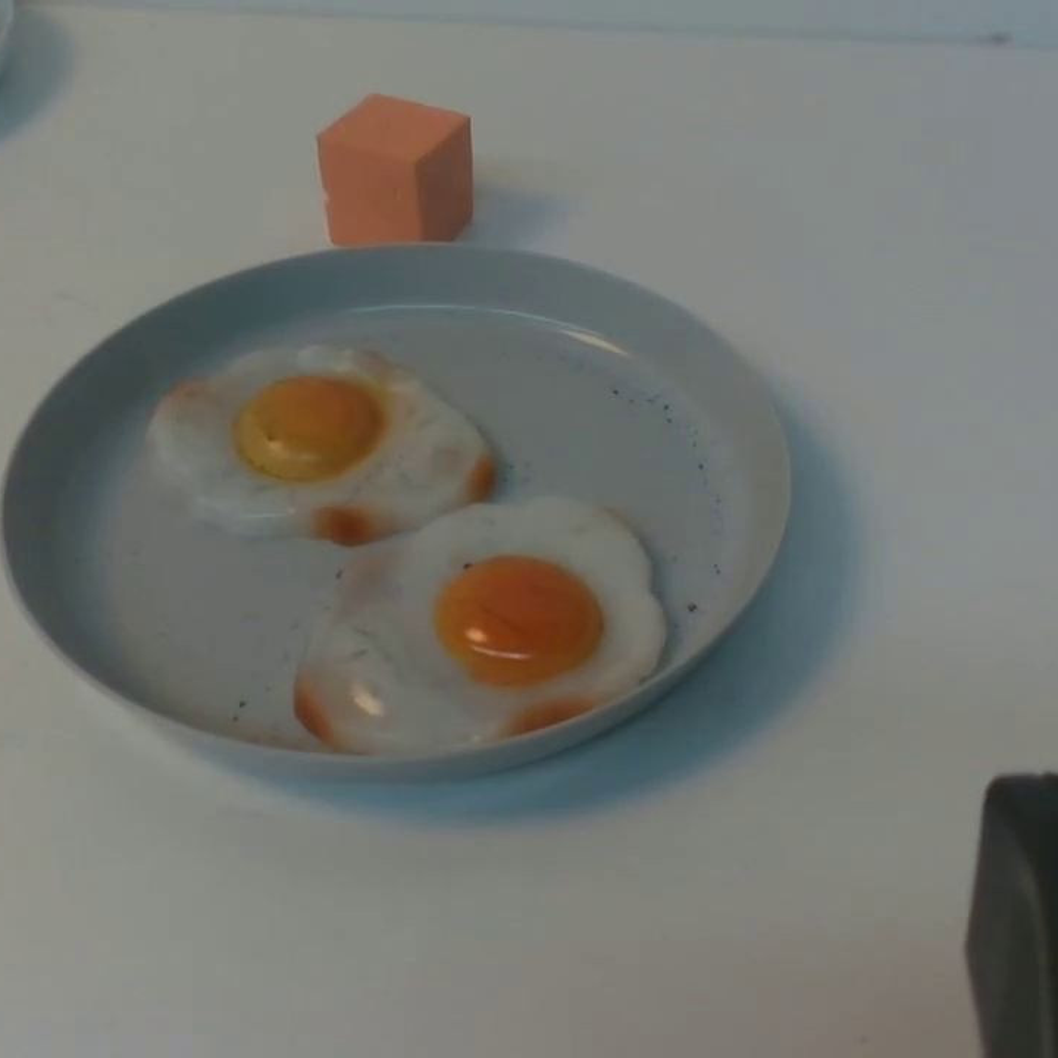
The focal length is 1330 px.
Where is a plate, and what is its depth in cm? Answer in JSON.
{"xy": [616, 401], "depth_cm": 36.0}
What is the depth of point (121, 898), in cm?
25.8
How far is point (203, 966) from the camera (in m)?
0.248
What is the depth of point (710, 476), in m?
0.337
